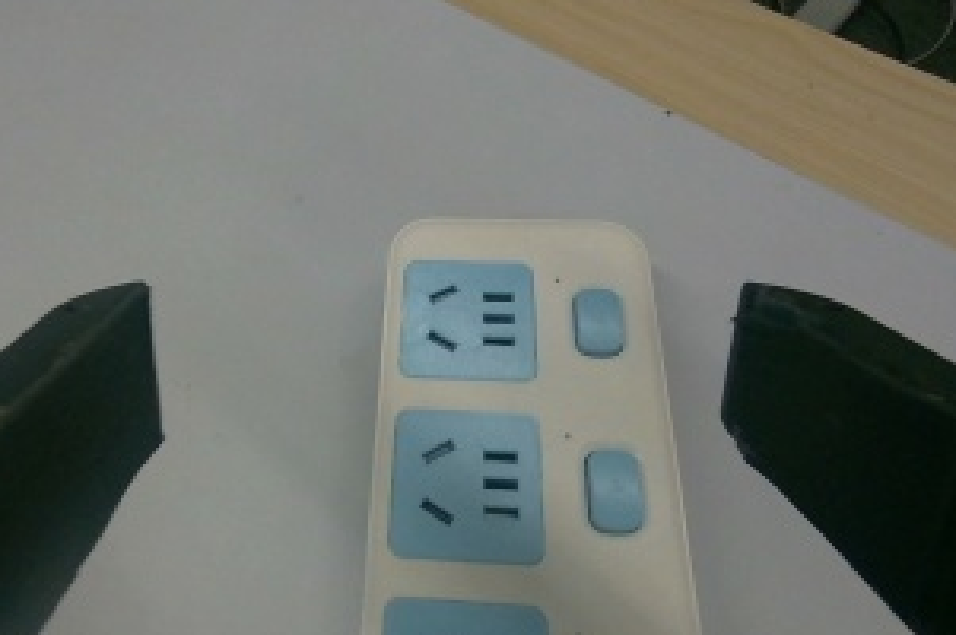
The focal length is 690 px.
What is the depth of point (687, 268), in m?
0.21
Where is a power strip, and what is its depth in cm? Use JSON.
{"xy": [528, 547], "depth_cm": 14.9}
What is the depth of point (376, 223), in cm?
23.3
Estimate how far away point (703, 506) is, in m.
0.18
